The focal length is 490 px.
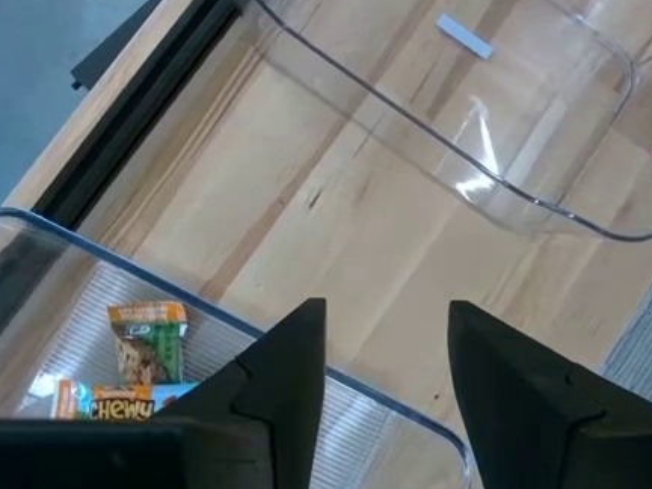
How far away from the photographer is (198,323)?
11.80 inches

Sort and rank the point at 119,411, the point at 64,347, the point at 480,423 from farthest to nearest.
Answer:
the point at 64,347
the point at 119,411
the point at 480,423

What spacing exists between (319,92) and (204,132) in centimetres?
7.6

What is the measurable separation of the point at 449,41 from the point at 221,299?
0.728ft

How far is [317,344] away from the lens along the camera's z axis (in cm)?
8.8

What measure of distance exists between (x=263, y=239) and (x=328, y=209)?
44 mm

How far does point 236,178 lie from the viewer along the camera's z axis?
30.7 cm

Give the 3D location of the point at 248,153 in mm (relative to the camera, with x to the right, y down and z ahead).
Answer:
(-48, -57, 309)

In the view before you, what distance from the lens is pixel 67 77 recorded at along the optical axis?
1.18 m

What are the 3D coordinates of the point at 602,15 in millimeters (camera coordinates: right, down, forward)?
(189, -156, 321)

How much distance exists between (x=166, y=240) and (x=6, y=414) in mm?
136

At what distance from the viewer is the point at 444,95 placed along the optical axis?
314 mm

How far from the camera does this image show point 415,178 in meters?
0.31

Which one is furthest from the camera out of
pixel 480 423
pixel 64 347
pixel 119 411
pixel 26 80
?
pixel 26 80

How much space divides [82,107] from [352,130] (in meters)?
0.17

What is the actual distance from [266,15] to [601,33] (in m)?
0.23

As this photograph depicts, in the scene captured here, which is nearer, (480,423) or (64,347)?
(480,423)

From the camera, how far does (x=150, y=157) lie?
0.31 m

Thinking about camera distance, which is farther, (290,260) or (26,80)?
(26,80)

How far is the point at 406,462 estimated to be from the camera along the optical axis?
0.978 ft

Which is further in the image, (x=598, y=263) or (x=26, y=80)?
(x=26, y=80)

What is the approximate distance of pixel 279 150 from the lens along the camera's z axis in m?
0.31

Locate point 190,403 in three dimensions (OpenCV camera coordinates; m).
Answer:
(-0.017, 0.020, 0.064)
